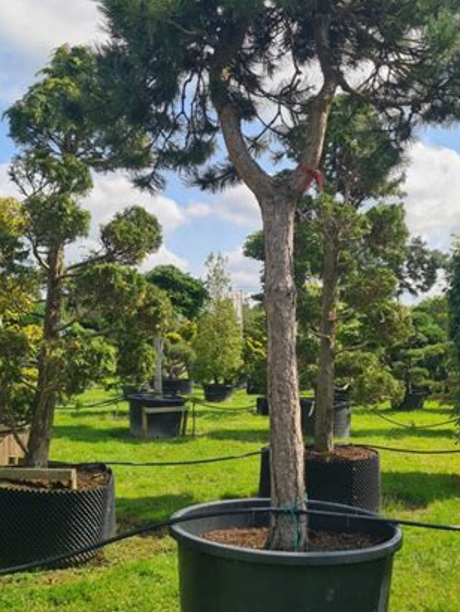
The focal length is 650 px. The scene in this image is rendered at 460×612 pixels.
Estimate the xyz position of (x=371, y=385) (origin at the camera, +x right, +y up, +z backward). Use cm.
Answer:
(133, -75, -609)

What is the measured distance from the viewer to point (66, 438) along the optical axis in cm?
921

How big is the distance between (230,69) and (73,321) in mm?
2265

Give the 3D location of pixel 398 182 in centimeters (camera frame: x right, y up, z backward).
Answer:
(151, 111, -575)

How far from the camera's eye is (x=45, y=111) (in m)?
4.83

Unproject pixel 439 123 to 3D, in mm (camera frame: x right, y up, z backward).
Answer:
(1129, 984, -3421)

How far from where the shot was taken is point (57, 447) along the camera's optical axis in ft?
27.5

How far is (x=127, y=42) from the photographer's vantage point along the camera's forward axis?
300 cm

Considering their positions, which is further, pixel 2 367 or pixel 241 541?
pixel 2 367

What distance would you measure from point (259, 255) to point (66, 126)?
5080 mm

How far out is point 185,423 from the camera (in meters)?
9.95

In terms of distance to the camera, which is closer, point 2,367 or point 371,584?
point 371,584

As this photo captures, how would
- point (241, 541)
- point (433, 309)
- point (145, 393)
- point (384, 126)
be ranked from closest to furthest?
1. point (241, 541)
2. point (384, 126)
3. point (145, 393)
4. point (433, 309)

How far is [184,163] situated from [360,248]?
9.20ft

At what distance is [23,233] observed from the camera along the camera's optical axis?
15.3ft

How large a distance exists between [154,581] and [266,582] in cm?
165

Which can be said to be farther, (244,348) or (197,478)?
(244,348)

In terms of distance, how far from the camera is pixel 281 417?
8.93 ft

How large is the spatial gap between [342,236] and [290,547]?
3.58 meters

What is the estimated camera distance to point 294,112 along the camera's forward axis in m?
3.79

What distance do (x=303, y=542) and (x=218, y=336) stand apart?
1280cm

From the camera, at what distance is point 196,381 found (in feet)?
57.7

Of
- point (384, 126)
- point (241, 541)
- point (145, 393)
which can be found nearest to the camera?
point (241, 541)
